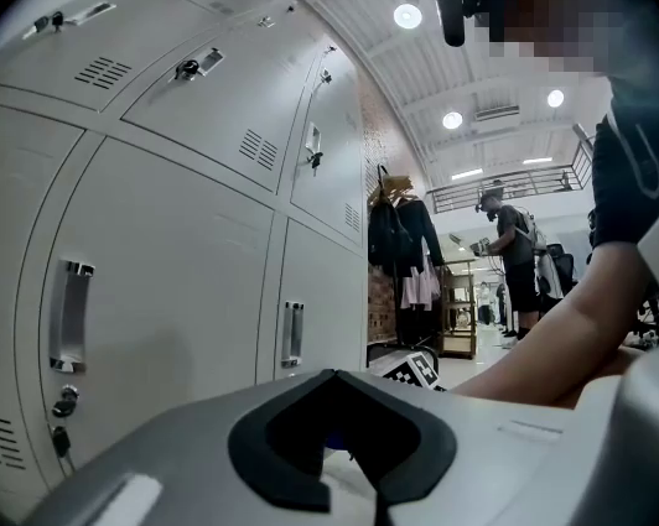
How far is pixel x=275, y=354 from me, looking through this camera, in cm? No need to be exact. Spell it out.
Answer: twenty-six centimetres
distance camera pixel x=302, y=307
Give it in cm. No need to be exact. Spell it out.
Answer: thirty-two centimetres
How far is pixel x=437, y=145 from where the picture was taken, in cm? No need to be exact. Spell it out.
Answer: three hundred sixty-seven centimetres
Which lies at the greater depth: pixel x=187, y=212 or pixel x=172, y=353?
Answer: pixel x=187, y=212
So which is further, pixel x=309, y=223 or pixel x=237, y=368?
Answer: pixel x=309, y=223
